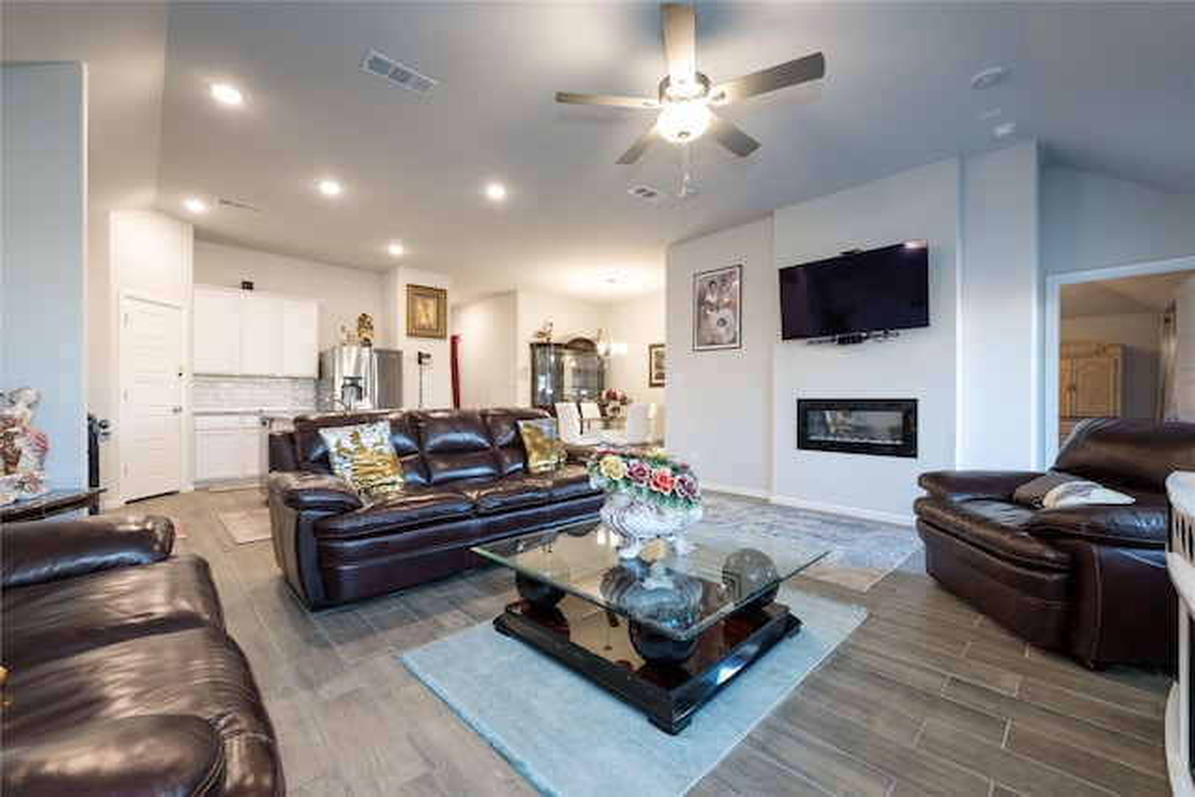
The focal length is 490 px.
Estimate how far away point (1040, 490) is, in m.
2.539
